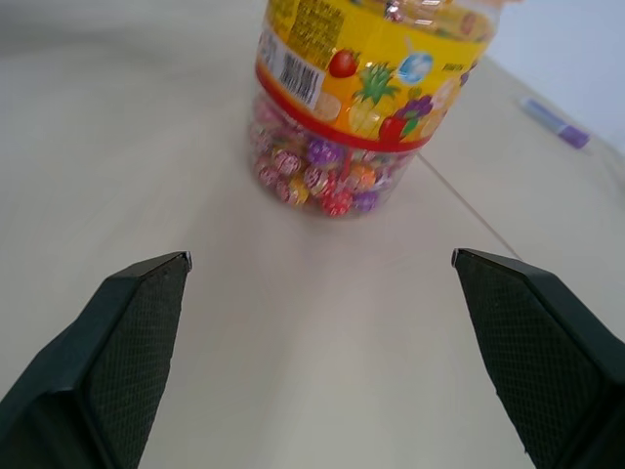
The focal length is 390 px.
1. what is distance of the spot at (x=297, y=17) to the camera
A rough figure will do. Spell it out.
Eighteen centimetres
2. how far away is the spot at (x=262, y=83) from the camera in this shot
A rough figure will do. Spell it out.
Twenty-two centimetres
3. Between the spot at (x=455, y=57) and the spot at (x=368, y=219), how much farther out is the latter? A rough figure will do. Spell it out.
Nine centimetres
